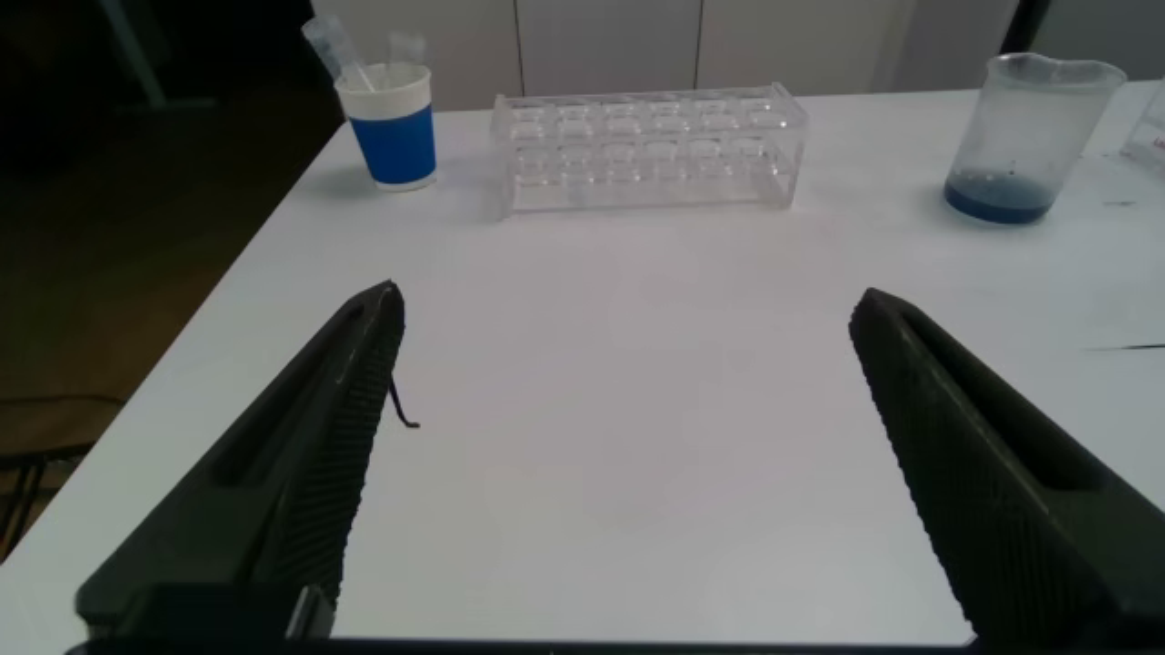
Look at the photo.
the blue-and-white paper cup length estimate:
10.8 cm
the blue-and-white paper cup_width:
6.4 cm
